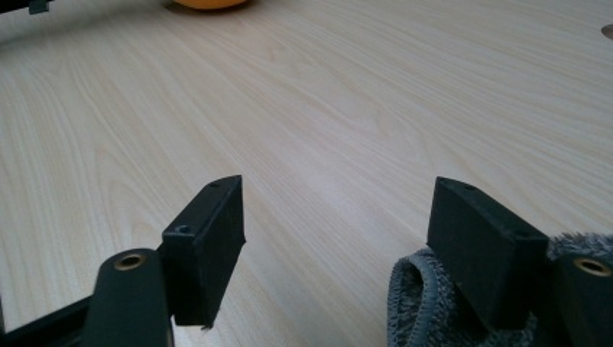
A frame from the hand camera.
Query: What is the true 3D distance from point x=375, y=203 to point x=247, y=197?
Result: about 0.077 metres
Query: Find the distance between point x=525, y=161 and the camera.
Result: about 0.202 metres
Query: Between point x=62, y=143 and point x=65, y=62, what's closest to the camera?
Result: point x=62, y=143
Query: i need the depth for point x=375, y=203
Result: about 0.186 metres
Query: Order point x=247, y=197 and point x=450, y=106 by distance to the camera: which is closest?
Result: point x=247, y=197
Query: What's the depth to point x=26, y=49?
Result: about 0.337 metres
